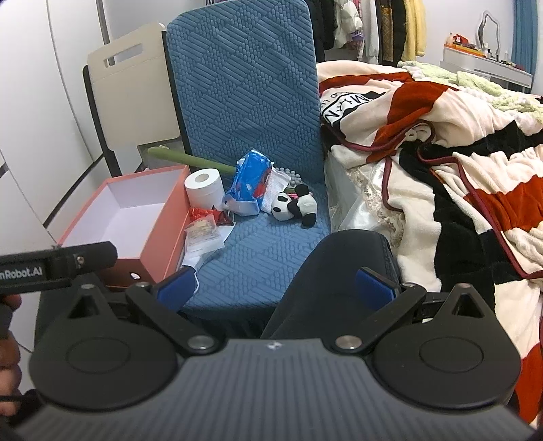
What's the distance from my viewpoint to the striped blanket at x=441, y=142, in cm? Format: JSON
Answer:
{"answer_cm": 37.8}
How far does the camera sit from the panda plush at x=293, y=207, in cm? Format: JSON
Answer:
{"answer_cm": 57.4}
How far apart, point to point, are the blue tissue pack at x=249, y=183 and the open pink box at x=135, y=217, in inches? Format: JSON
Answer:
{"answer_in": 15.6}
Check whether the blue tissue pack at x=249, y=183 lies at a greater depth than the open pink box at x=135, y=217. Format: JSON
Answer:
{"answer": false}
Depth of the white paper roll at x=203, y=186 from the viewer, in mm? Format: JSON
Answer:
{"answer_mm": 572}
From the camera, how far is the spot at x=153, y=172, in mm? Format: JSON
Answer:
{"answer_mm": 649}
